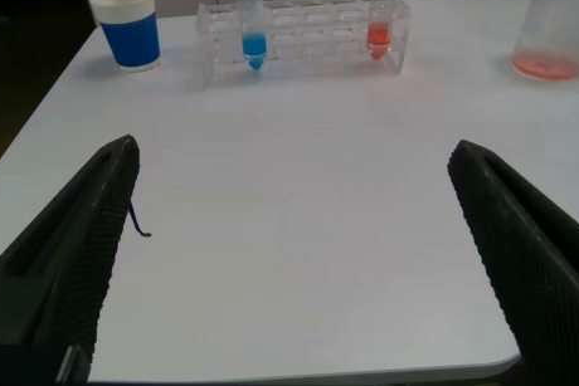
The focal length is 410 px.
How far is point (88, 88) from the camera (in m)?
0.51
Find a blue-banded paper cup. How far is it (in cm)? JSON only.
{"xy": [121, 4], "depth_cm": 46.8}
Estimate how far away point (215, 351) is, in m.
0.25
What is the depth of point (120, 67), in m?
0.53
